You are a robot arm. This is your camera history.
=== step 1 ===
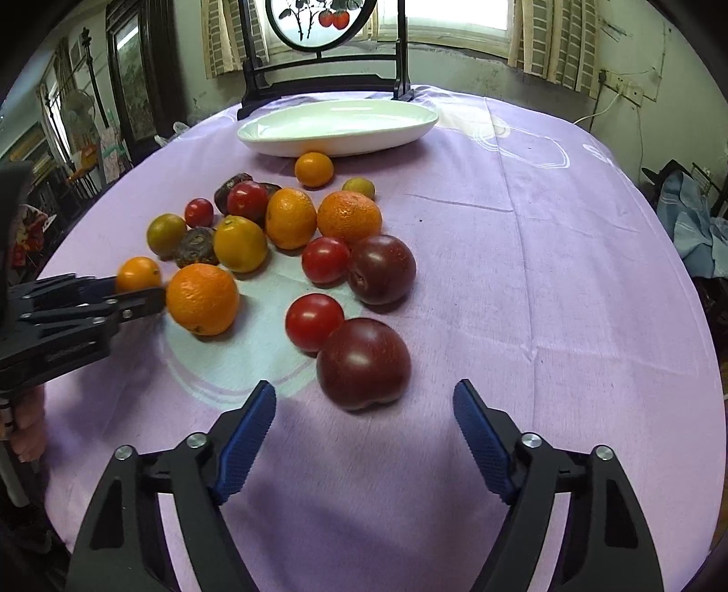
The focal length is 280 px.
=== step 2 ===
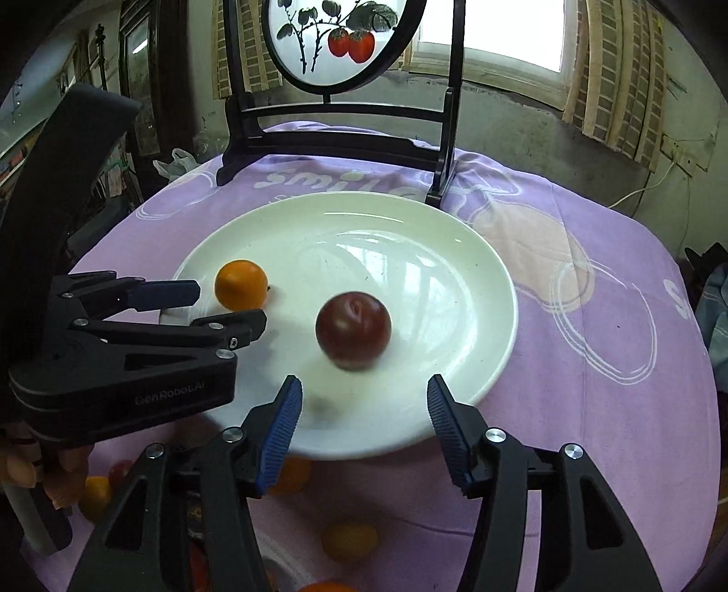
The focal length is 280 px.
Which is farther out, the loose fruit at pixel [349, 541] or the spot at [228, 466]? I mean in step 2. loose fruit at pixel [349, 541]
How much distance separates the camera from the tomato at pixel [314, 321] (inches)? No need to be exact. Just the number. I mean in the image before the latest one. 5
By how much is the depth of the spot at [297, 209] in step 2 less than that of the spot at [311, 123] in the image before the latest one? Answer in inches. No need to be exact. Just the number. 4
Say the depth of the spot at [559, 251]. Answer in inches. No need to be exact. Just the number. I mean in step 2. 10
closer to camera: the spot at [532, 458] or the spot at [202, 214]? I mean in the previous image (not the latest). spot at [532, 458]
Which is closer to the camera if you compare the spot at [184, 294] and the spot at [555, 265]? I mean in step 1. spot at [184, 294]
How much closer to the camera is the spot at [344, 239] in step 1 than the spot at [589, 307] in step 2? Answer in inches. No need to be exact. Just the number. 1
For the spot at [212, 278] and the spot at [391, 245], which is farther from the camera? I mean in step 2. spot at [391, 245]
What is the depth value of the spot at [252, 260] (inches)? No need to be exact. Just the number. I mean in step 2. 9
